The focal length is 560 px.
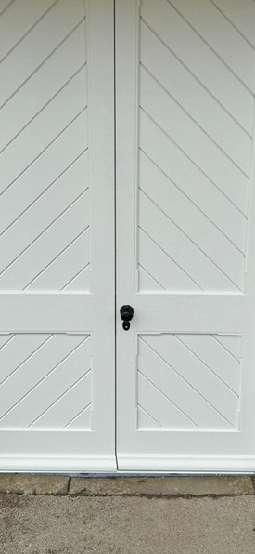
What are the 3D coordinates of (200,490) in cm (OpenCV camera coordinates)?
(42, 120, 333)

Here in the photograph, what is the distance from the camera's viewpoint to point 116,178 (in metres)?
3.02

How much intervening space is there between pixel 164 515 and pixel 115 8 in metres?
2.67

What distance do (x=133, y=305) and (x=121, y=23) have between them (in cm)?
152

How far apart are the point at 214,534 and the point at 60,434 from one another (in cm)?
103

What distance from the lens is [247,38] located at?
280 cm

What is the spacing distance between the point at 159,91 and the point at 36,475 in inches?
91.7

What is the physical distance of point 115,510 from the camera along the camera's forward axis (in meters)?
3.18

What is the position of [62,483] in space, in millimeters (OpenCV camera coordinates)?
(-377, 1190, 3390)

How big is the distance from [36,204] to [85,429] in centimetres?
139

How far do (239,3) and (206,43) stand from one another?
0.26 meters

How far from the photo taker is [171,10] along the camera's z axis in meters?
2.78

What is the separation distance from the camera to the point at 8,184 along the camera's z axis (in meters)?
3.04

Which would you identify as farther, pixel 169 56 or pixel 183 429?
pixel 183 429

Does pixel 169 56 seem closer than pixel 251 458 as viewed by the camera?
Yes

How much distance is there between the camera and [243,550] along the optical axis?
292 cm

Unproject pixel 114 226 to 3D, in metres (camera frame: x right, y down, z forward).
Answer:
(-0.07, -0.28, 3.09)

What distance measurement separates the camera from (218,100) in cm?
289

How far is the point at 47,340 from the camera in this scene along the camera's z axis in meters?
3.30

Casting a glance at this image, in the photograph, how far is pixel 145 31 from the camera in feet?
9.19
